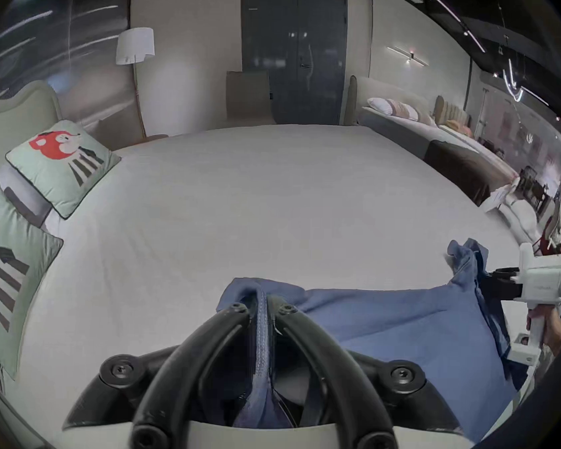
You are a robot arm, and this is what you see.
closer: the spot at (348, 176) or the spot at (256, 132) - the spot at (348, 176)
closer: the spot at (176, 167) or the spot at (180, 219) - the spot at (180, 219)
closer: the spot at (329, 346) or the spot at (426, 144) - the spot at (329, 346)
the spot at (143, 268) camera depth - 27.0cm
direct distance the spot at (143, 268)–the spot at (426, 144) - 216.7cm
